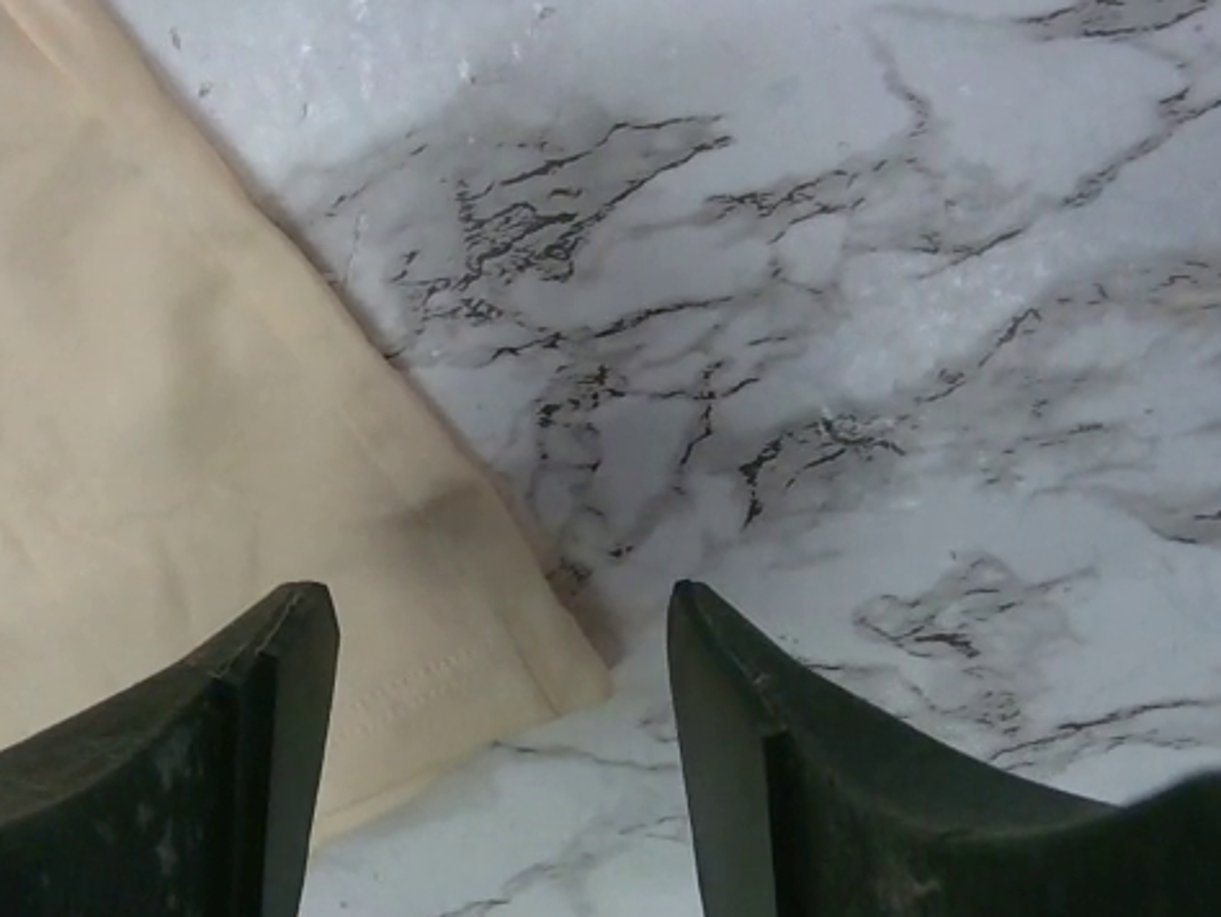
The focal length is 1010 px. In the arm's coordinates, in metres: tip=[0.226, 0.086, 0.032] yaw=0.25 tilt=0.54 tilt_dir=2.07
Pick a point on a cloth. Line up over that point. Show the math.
Cloth: at (45, 405)
Where the gripper would land: (526, 551)
Error right in the image: about -0.081 m
Error up in the image: about 0.025 m
Image right, in the arm's axes = (cos(yaw), sin(yaw)) = (cos(0.25), sin(0.25)) = (0.969, 0.247)
Image up, in the arm's axes = (-sin(yaw), cos(yaw)) = (-0.247, 0.969)
Move = error right * image right + error up * image up = -0.081 * (0.969, 0.247) + 0.025 * (-0.247, 0.969) = (-0.085, 0.004) m
Target = tip + move = (0.226, 0.086) + (-0.085, 0.004) = (0.141, 0.090) m
Distance to move = sqrt((-0.085)^2 + 0.004^2) = 0.085 m
Lined up before the move (within 0.02 m)? 0.085 >= 0.02, so no
